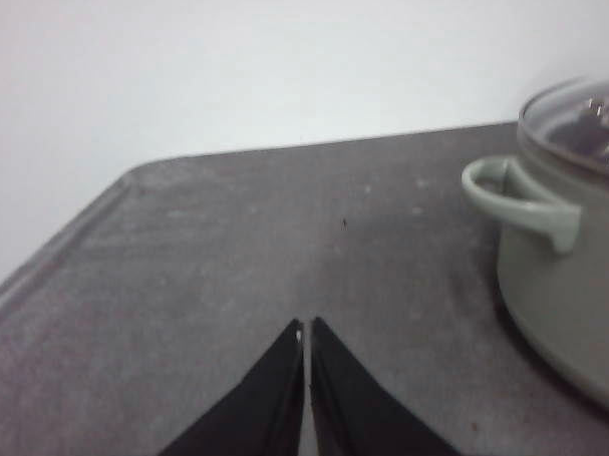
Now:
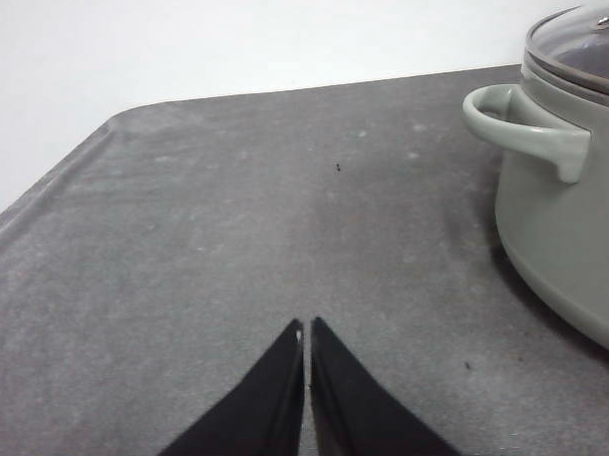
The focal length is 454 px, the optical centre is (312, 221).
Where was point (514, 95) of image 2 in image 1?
[510, 169]
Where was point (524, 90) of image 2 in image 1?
[520, 163]
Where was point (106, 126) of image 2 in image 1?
[122, 180]
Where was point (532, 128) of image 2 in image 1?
[526, 203]
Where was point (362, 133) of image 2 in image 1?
[368, 189]
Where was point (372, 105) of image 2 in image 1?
[377, 161]
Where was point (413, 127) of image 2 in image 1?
[417, 183]
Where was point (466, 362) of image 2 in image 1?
[473, 423]
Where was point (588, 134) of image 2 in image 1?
[579, 209]
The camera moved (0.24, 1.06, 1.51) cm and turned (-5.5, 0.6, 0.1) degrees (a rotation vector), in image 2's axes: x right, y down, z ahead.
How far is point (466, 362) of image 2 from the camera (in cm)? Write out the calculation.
Match in image 1: (473, 423)
Lens distortion: small
Without the rotation = (473, 423) rotated by (5.5, -0.6, -0.1) degrees = (462, 372)
Shift in y = 372 - 362 = 10 px
Pixels from centre = 372 - 221 = 151 px
Depth = (focal length · move down - pixels from centre · move ahead) / shift = (454 · 1.06 - 151 · 1.51) / 10 = (481.24 - 228.01) / 10 = 253.23 / 10 = 25.3 cm
